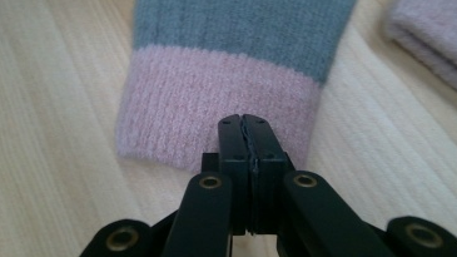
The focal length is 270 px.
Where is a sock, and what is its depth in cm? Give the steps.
Pixel: (238, 26)
Edges: (134, 47), (326, 77)
Apparent size = sqrt((326 - 134)**2 + (77 - 47)**2) = 194 px
True size ~ 9.1 cm
Distance = focal length * true size / apparent size = 270 * 9.1 / 194 = 12.7 cm
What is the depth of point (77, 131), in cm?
13.1
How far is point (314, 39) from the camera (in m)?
0.123
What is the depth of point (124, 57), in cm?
13.6
